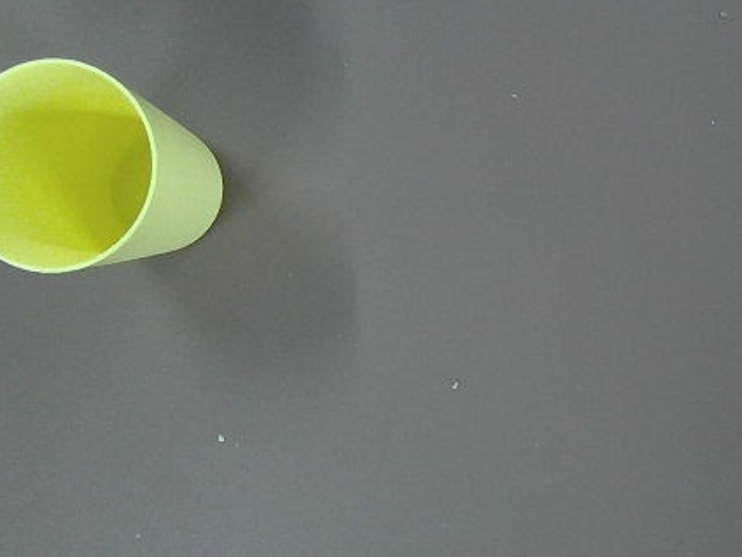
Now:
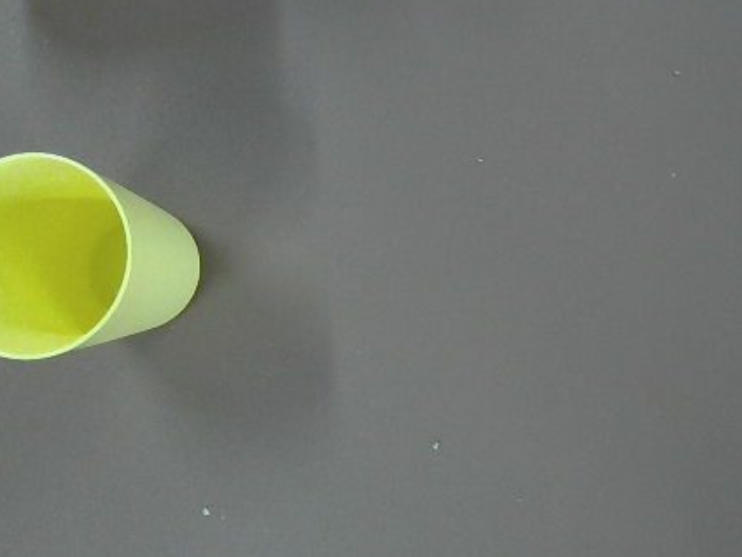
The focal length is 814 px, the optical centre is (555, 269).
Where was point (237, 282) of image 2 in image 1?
[260, 209]
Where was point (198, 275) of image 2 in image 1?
[221, 200]
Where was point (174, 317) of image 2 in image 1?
[194, 241]
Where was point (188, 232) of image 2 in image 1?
[212, 154]
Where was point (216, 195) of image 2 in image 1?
[241, 117]
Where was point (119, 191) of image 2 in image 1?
[147, 108]
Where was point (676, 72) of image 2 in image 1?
[724, 16]
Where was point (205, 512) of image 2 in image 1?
[220, 438]
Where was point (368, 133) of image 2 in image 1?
[401, 62]
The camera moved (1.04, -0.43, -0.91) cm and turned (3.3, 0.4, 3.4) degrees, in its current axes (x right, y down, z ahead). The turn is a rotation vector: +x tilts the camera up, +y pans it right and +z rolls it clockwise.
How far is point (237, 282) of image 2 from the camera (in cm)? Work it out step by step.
Same point in image 1: (260, 209)
Lens distortion: small
Without the rotation = (260, 209) rotated by (-3.3, -0.4, -3.4) degrees = (252, 274)
Parallax in x = 252 - 237 = 15 px
Pixels from centre = 252 - 555 = -303 px
Depth = (focal length * move right - pixels from centre * move ahead) / parallax = (814 * 1.04 - (-303) * (-0.91)) / 15 = (846.56 - 275.73) / 15 = 570.83 / 15 = 38.1 cm
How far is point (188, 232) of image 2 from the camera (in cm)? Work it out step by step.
Same point in image 1: (212, 154)
Lens distortion: small
Without the rotation = (212, 154) rotated by (-3.3, -0.4, -3.4) degrees = (202, 222)
Parallax in x = 202 - 188 = 14 px
Pixels from centre = 202 - 555 = -353 px
Depth = (focal length * move right - pixels from centre * move ahead) / parallax = (814 * 1.04 - (-353) * (-0.91)) / 14 = (846.56 - 321.23) / 14 = 525.33 / 14 = 37.5 cm
